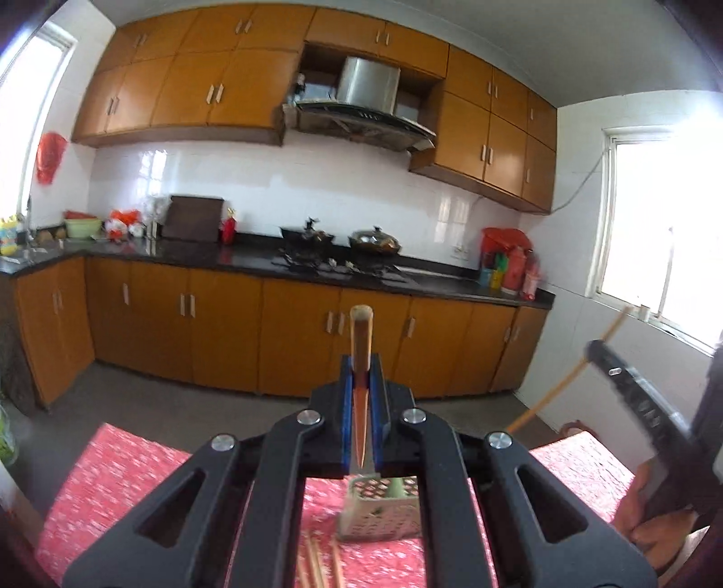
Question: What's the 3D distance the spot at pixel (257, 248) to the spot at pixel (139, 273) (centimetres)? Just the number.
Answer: 72.7

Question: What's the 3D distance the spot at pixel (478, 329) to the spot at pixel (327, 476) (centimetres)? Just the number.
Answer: 165.8

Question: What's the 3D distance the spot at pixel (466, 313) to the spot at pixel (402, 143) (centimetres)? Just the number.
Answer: 109.4

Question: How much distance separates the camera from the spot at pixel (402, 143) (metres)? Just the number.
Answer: 1.520

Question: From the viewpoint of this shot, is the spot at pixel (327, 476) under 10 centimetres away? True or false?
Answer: True

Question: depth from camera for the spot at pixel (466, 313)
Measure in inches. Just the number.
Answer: 59.0

